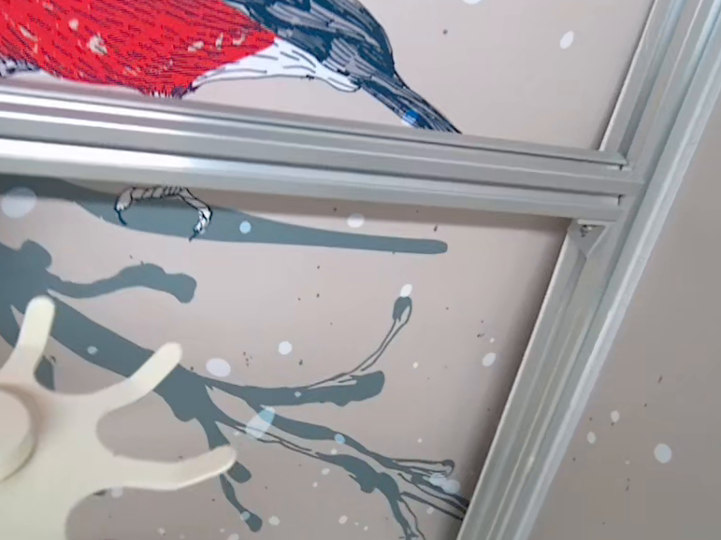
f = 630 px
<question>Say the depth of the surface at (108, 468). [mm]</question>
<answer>117 mm.</answer>
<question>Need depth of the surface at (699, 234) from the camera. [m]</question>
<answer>0.423 m.</answer>
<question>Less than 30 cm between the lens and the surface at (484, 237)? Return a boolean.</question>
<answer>False</answer>
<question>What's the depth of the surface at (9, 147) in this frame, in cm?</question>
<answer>28.2 cm.</answer>
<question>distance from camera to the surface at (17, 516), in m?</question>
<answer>0.100 m.</answer>
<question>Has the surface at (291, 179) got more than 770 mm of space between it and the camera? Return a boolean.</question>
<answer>False</answer>
